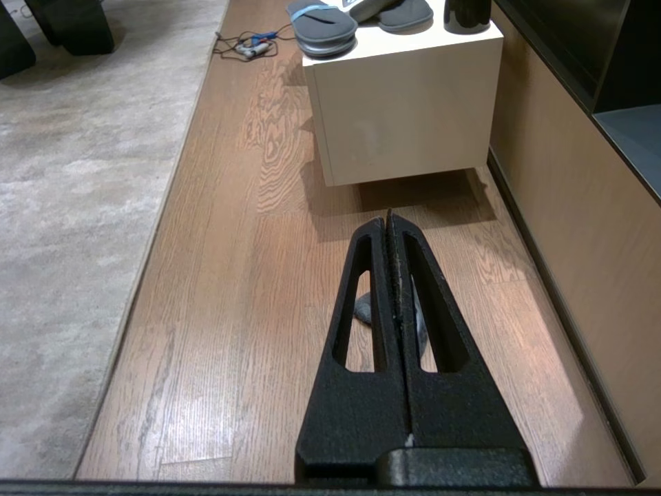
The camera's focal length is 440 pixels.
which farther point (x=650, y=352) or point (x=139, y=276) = Point (x=139, y=276)
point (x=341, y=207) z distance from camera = 1149 millimetres
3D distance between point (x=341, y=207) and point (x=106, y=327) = 607 millimetres
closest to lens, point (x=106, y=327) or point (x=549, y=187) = Point (x=549, y=187)
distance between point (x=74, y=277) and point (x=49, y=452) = 436 millimetres
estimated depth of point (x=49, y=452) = 801 millimetres
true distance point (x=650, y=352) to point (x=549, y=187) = 357 millimetres
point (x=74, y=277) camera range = 1101 millimetres
